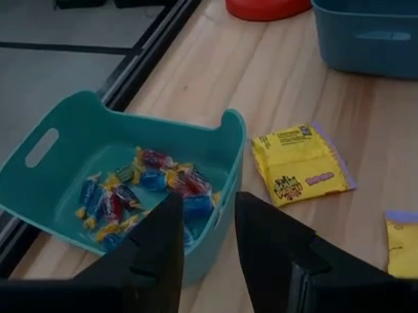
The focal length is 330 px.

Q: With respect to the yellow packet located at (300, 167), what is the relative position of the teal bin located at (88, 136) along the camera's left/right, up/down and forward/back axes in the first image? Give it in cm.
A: left: 20.8 cm, up: 3.0 cm, forward: 7.0 cm
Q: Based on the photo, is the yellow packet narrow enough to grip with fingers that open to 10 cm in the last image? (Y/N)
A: Y
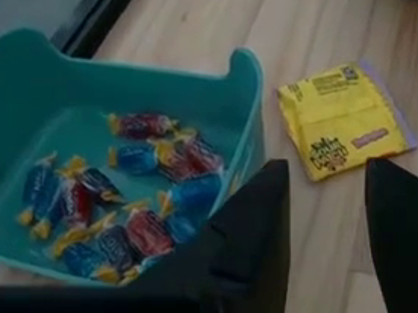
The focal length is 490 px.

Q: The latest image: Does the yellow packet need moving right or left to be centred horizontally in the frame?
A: left
